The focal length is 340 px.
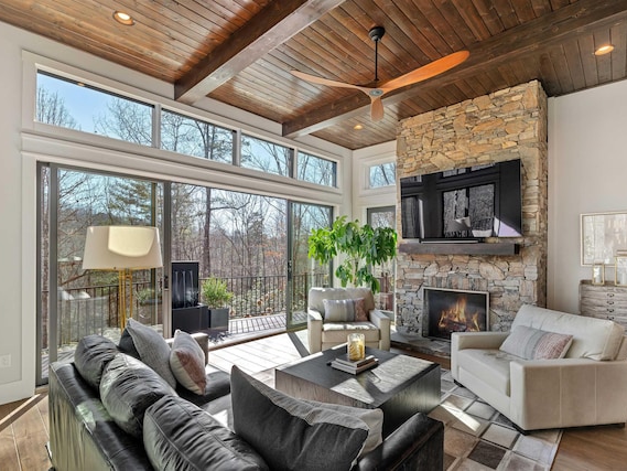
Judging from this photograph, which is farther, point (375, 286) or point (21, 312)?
point (375, 286)

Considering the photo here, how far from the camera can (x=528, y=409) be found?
2460 millimetres

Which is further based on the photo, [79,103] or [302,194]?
[302,194]

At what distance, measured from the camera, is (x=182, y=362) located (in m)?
2.07

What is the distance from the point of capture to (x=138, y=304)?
3950mm

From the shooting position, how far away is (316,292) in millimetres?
4703

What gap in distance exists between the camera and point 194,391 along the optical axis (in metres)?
2.09

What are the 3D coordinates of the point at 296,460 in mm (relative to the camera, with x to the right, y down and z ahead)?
(-49, 681, 1034)

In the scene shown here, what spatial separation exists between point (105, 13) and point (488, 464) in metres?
4.43

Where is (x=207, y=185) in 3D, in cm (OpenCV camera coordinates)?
(-139, -65, 453)

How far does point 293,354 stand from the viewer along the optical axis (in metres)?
4.42

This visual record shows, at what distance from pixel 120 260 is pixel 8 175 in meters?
1.61

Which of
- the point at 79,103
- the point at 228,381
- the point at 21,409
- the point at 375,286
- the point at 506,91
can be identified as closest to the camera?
the point at 228,381

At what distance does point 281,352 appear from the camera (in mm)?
4492

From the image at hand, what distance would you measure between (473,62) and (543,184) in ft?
6.29

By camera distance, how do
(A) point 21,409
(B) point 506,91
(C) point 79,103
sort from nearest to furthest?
(A) point 21,409 < (C) point 79,103 < (B) point 506,91

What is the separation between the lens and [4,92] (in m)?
3.06

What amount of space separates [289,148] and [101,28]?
3001mm

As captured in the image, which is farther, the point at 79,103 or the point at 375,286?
the point at 375,286

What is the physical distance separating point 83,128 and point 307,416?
3739 millimetres

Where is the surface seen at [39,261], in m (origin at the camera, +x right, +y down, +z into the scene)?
(-2.58, 0.25, 3.28)

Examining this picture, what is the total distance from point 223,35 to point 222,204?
2731 mm

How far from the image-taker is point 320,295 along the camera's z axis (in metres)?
4.68
